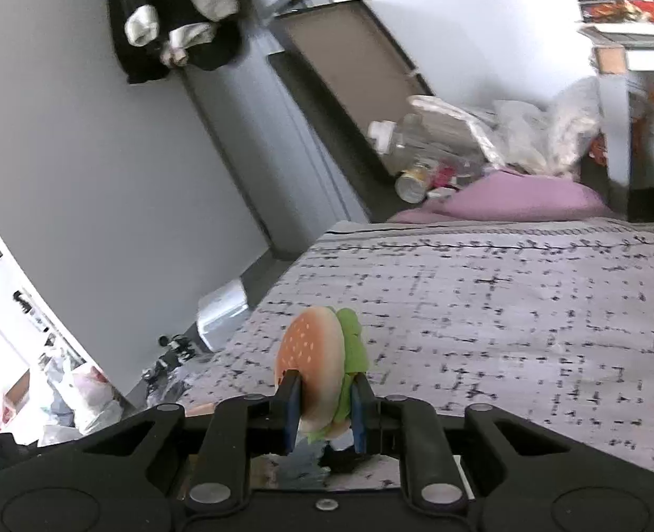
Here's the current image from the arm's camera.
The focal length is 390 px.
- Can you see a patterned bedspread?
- Yep.
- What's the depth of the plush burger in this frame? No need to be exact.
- 0.13 m.
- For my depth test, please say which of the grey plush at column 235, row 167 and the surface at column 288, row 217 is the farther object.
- Not found.
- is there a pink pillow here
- Yep.
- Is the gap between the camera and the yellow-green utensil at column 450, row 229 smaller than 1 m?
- Not found.
